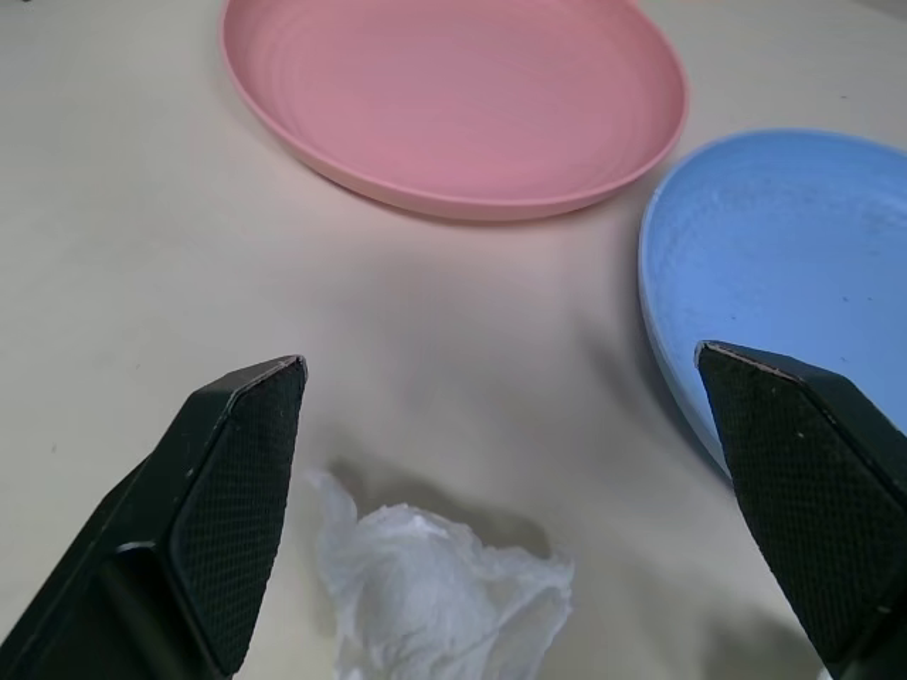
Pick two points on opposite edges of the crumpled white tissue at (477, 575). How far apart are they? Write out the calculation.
Real size ≈ 5.6 cm
Edges: (320, 575), (573, 575)
Size in pixels = 573 − 320 = 253 px
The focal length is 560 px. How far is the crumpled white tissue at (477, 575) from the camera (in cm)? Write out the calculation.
Distance = focal length × real size / size in pixels = 560 × 5.6 / 253 = 12.4 cm
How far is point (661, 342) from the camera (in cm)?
16.5
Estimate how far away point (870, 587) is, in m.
0.061
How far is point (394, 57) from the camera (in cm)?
25.8
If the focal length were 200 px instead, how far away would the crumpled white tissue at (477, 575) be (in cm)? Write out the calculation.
Distance = focal length × real size / size in pixels = 200 × 5.6 / 253 = 4.4 cm
